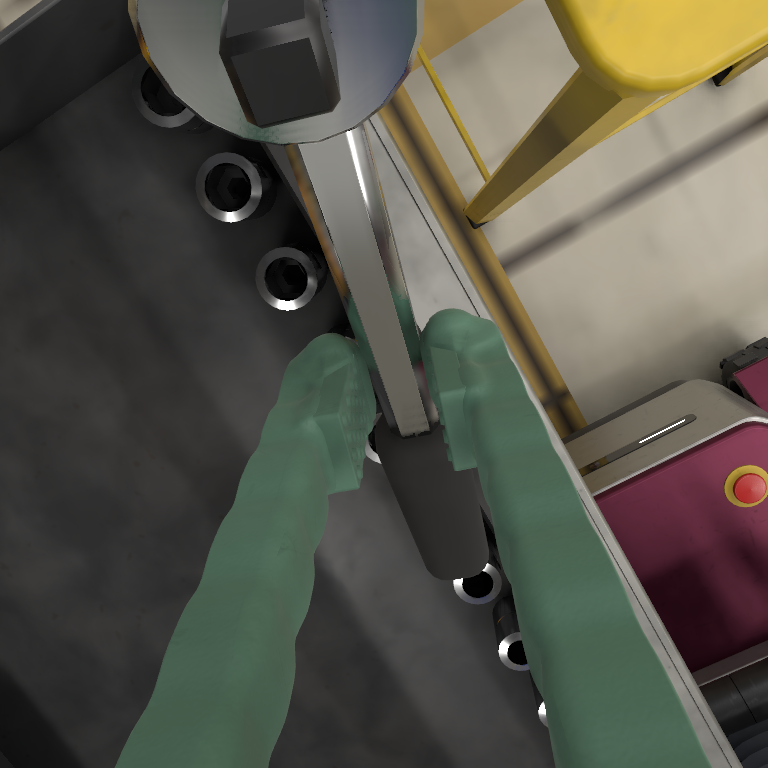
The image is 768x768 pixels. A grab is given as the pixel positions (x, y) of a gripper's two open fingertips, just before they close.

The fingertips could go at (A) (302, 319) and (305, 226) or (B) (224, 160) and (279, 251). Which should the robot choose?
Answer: A

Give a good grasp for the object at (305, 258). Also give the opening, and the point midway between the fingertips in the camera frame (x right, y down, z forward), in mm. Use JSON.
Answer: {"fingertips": [[269, 228], [322, 315]], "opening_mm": 54, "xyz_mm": [-47, -60, 382]}

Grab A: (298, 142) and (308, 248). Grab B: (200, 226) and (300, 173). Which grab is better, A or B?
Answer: B

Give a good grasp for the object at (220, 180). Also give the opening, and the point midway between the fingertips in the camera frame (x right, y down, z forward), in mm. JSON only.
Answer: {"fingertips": [[244, 134], [244, 239]], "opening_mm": 54, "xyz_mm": [-74, -103, 372]}

